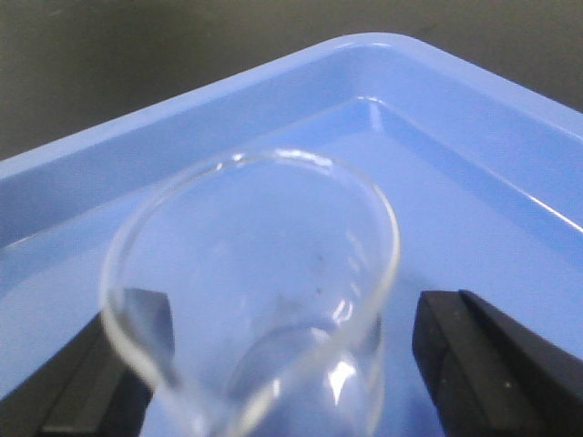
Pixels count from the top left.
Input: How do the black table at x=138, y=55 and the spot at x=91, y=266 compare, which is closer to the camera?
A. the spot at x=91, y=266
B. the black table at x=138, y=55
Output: A
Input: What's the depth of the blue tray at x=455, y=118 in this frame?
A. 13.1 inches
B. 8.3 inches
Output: B
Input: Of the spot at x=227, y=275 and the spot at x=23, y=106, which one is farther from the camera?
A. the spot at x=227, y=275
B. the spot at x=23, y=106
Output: B
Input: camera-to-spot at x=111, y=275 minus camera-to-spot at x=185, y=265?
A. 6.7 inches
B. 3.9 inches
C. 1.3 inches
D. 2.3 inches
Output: C
